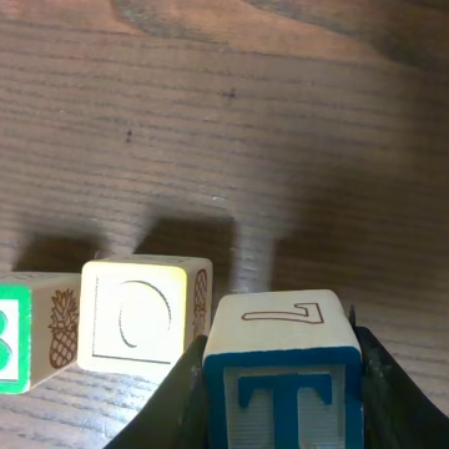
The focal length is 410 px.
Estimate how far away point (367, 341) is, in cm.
8.5
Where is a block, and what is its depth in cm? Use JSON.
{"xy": [283, 359], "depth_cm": 7.7}
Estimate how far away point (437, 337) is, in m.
0.13
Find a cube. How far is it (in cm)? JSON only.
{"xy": [4, 322], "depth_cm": 11.2}
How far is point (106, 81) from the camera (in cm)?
14.2
